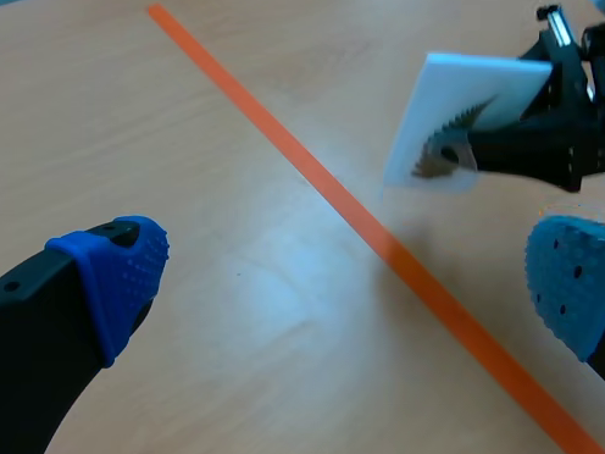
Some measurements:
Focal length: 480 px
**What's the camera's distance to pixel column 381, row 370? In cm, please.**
30.2 cm.

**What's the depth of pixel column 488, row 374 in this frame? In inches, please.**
Close to 11.8 in.

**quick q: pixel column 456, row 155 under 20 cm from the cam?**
no

